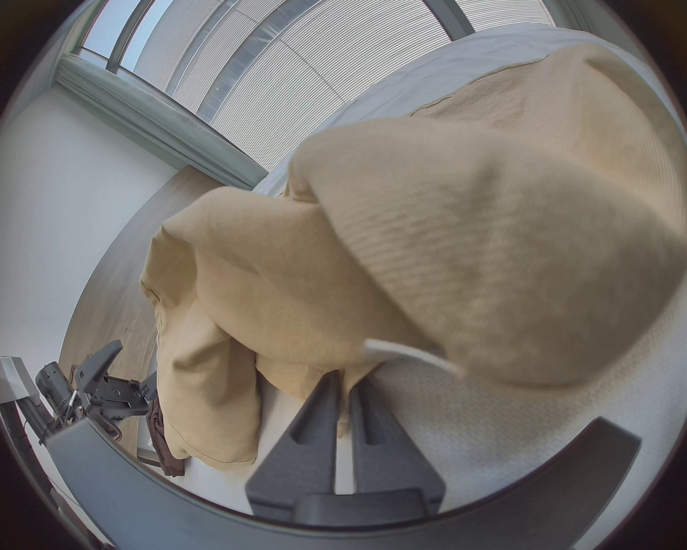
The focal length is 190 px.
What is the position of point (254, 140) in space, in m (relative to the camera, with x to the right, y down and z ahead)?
(-0.521, -0.800, 0.887)

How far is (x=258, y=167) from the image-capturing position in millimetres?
979

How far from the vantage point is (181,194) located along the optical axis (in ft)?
2.593

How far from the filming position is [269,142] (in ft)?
2.995

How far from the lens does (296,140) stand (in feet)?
3.022

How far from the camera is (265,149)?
941 mm

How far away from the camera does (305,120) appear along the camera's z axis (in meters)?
0.834

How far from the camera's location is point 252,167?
968 millimetres

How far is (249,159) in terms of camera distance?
0.931m

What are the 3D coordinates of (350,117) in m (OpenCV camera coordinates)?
(0.017, -0.342, 0.327)

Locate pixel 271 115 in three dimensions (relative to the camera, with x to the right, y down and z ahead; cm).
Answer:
(-38.8, -88.1, 78.3)

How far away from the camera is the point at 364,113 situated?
274 millimetres

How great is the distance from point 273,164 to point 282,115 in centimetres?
31.2
